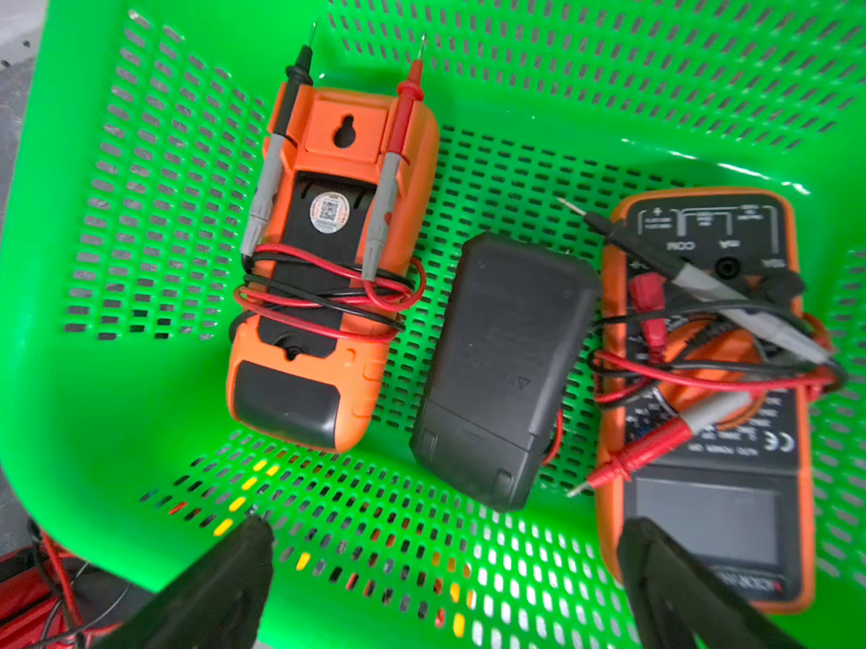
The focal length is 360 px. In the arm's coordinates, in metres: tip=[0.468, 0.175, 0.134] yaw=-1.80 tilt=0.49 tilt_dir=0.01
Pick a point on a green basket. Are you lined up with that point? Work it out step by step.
Green basket: at (92, 394)
Spot straight below the gripper: (477, 441)
Offset right in the picture ≈ -0.165 m
Offset up in the picture ≈ 0.022 m
Picture right, in the arm's axes = (cos(yaw), sin(yaw)) = (cos(-1.80), sin(-1.80)) = (-0.227, -0.974)
Picture up, in the arm's axes = (-sin(yaw), cos(yaw)) = (0.974, -0.227)
Move = offset right × picture right + offset up × picture up = -0.165 × (-0.227, -0.974) + 0.022 × (0.974, -0.227) = (0.059, 0.156) m
New position = tip + move = (0.468, 0.175) + (0.059, 0.156) = (0.527, 0.331) m
Length of the move = √(0.059² + 0.156²) = 0.167 m
Lined up (within 0.02 m)? 0.167 ≥ 0.02, so no
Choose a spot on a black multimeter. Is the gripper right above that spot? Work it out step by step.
Black multimeter: at (497, 364)
Spot straight below the gripper: (477, 441)
Offset right in the picture ≈ 0.010 m
Offset up in the picture ≈ 0.034 m
Picture right, in the arm's axes = (cos(yaw), sin(yaw)) = (cos(-1.80), sin(-1.80)) = (-0.227, -0.974)
Picture up, in the arm's axes = (-sin(yaw), cos(yaw)) = (0.974, -0.227)
Move = offset right × picture right + offset up × picture up = 0.010 × (-0.227, -0.974) + 0.034 × (0.974, -0.227) = (0.031, -0.017) m
New position = tip + move = (0.468, 0.175) + (0.031, -0.017) = (0.499, 0.158) m
Length of the move = √(0.031² + (-0.017)²) = 0.035 m
Lined up (within 0.02 m)? 0.035 ≥ 0.02, so no
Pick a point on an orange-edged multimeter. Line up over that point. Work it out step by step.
Orange-edged multimeter: at (705, 394)
Spot straight below the gripper: (477, 441)
Offset right in the picture ≈ 0.096 m
Offset up in the picture ≈ 0.024 m
Picture right, in the arm's axes = (cos(yaw), sin(yaw)) = (cos(-1.80), sin(-1.80)) = (-0.227, -0.974)
Picture up, in the arm's axes = (-sin(yaw), cos(yaw)) = (0.974, -0.227)
Move = offset right × picture right + offset up × picture up = 0.096 × (-0.227, -0.974) + 0.024 × (0.974, -0.227) = (0.002, -0.099) m
New position = tip + move = (0.468, 0.175) + (0.002, -0.099) = (0.470, 0.076) m
Length of the move = √(0.002² + (-0.099)²) = 0.099 m
Lined up already (within 0.02 m)? 0.099 ≥ 0.02, so no
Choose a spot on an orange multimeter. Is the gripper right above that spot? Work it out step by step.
Orange multimeter: at (335, 269)
Spot straight below the gripper: (477, 441)
Offset right in the picture ≈ -0.064 m
Offset up in the picture ≈ 0.075 m
Picture right, in the arm's axes = (cos(yaw), sin(yaw)) = (cos(-1.80), sin(-1.80)) = (-0.227, -0.974)
Picture up, in the arm's axes = (-sin(yaw), cos(yaw)) = (0.974, -0.227)
Move = offset right × picture right + offset up × picture up = -0.064 × (-0.227, -0.974) + 0.075 × (0.974, -0.227) = (0.088, 0.045) m
New position = tip + move = (0.468, 0.175) + (0.088, 0.045) = (0.556, 0.220) m
Length of the move = √(0.088² + 0.045²) = 0.099 m
Lined up (within 0.02 m)? 0.099 ≥ 0.02, so no
